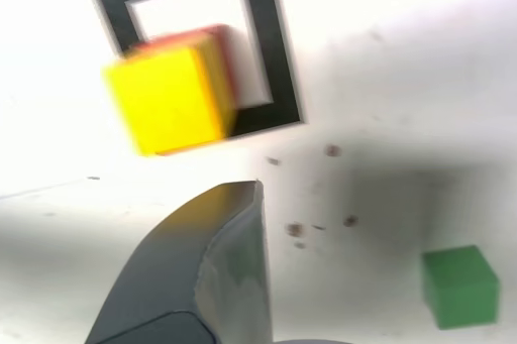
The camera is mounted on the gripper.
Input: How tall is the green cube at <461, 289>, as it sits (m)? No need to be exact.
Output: 0.04 m
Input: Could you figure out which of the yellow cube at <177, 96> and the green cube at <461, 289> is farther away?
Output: the green cube
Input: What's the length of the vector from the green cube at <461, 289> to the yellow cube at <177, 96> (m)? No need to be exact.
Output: 0.22 m
